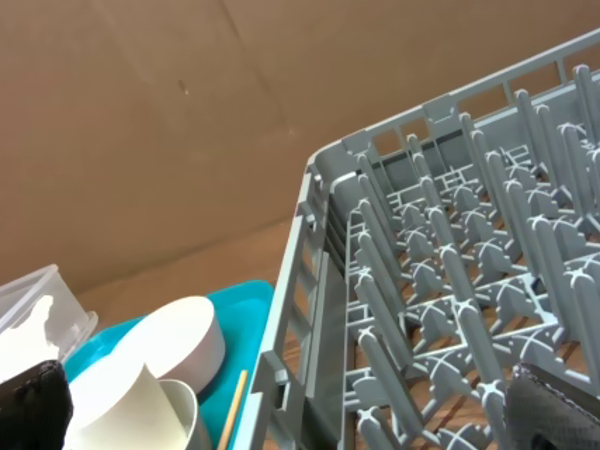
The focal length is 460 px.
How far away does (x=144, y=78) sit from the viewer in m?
0.597

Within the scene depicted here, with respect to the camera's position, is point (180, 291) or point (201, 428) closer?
point (201, 428)

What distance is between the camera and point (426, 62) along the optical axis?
21.25 inches

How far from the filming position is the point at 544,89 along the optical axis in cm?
47.5

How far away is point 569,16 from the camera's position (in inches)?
19.48

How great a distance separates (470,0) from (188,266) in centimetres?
51.4

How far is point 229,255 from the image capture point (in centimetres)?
66.5

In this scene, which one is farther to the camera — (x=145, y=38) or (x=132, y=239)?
(x=132, y=239)

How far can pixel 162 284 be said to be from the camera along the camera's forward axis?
688mm

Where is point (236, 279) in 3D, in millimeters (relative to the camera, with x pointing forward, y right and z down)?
(591, -82, 70)

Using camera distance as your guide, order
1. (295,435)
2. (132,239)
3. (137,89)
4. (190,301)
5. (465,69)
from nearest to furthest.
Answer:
(295,435) < (190,301) < (465,69) < (137,89) < (132,239)

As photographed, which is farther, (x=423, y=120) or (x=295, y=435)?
(x=423, y=120)

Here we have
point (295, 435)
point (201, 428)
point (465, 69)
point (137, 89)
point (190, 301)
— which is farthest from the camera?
point (137, 89)

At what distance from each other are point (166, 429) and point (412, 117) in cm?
36.5

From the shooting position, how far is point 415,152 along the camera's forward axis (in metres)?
0.477

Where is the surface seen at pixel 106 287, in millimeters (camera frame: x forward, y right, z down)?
(795, -343, 111)

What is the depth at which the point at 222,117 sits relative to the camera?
0.610 meters

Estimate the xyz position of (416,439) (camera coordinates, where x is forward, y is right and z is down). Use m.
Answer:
(0.280, 0.071, 0.130)

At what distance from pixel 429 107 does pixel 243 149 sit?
0.268m

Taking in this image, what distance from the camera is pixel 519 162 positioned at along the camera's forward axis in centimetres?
44.8

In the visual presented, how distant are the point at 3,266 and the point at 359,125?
717 millimetres

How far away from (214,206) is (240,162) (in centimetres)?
8.8

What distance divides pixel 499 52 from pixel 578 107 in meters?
0.136
